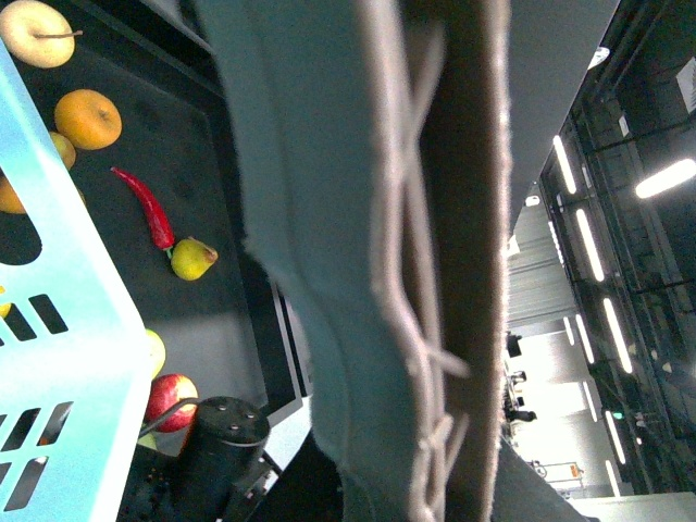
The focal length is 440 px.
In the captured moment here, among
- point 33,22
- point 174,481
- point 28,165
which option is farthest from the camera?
point 33,22

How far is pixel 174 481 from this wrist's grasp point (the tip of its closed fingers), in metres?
0.05

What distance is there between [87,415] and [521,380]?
22.4 cm

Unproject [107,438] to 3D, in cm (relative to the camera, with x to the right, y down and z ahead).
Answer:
(-11.7, 8.4, 20.9)

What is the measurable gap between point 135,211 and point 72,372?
51.5cm

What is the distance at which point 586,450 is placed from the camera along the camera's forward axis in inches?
2.69

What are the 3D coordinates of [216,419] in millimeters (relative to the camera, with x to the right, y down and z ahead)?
(-21, 25, 71)

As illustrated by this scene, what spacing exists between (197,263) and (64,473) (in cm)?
57.5

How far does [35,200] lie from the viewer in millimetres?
206

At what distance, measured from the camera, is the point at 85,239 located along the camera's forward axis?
0.22m

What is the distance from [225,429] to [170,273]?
729 millimetres

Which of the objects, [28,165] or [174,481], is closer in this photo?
[174,481]

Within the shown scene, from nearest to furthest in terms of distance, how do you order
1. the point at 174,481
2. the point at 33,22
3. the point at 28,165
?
the point at 174,481 → the point at 28,165 → the point at 33,22

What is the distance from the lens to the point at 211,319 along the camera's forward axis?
814 mm

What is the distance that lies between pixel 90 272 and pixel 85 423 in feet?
0.25

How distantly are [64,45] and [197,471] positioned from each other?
70.3 cm

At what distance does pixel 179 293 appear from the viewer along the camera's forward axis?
0.75 metres

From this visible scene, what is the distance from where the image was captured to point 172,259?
29.19 inches

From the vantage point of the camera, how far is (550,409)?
0.254 feet

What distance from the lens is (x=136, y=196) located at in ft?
2.32

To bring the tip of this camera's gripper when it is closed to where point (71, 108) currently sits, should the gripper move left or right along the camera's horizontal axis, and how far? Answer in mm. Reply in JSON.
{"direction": "left", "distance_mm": 380}

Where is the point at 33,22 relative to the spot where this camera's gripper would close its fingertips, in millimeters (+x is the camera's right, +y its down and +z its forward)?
(-405, -329, 442)

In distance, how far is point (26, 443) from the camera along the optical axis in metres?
0.23

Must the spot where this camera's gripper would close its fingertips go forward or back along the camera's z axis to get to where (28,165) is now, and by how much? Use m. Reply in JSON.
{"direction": "forward", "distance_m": 0.097}

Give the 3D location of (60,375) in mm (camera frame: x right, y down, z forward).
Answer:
(-166, 63, 248)

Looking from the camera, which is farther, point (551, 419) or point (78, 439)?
point (78, 439)
